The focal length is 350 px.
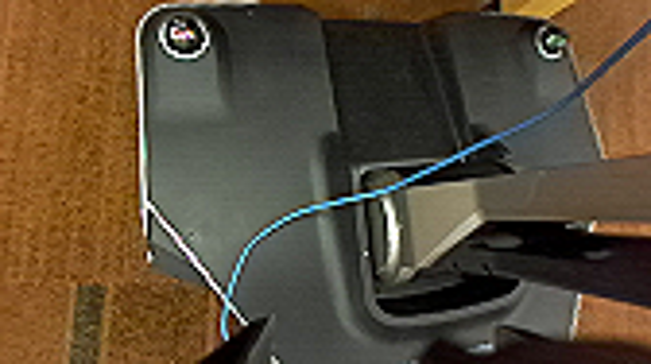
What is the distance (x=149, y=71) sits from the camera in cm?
40.0

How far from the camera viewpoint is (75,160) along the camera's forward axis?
630 millimetres

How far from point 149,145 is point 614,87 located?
3.734ft

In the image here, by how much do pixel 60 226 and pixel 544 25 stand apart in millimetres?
874

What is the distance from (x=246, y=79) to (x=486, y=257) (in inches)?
12.80

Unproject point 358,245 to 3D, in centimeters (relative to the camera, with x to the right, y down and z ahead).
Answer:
(3.5, 6.8, 37.5)

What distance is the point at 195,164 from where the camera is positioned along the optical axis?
1.285 feet

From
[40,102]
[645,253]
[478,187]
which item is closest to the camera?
[645,253]

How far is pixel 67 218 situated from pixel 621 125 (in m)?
1.306

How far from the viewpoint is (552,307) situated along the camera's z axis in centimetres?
46.5

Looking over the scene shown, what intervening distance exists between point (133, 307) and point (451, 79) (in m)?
0.659

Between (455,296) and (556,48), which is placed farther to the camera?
(556,48)

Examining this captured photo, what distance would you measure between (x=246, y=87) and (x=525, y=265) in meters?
0.342

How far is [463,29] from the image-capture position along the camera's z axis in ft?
1.719

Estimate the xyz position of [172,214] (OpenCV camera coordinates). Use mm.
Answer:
(-163, 35, 376)

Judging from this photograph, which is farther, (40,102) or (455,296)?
(40,102)

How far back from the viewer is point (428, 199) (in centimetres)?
29.8

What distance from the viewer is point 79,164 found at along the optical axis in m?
0.631

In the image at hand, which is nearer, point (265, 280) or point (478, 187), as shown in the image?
point (478, 187)

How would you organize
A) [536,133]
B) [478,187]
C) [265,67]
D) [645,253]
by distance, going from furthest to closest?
[536,133] → [265,67] → [478,187] → [645,253]

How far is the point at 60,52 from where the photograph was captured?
0.642 metres

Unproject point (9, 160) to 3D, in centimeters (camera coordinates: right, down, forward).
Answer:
(-54.6, -3.8, 60.8)

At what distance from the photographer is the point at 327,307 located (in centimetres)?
38.6
